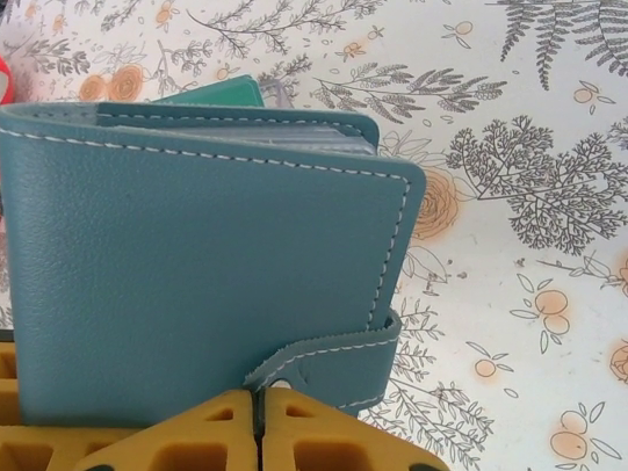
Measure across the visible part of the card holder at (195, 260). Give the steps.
Real size ≈ 7.2 cm
Edge pixels: (9, 264), (401, 264)
Size in the image = 401 - 9 = 392 px
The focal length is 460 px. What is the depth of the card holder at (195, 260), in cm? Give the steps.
Distance from the camera = focal length · real size / size in the image = 460 · 7.2 / 392 = 8.4 cm
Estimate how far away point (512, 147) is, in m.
0.230
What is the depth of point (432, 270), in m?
0.236
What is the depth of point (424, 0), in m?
0.269
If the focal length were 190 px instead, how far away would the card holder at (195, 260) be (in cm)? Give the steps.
Distance from the camera = focal length · real size / size in the image = 190 · 7.2 / 392 = 3.5 cm
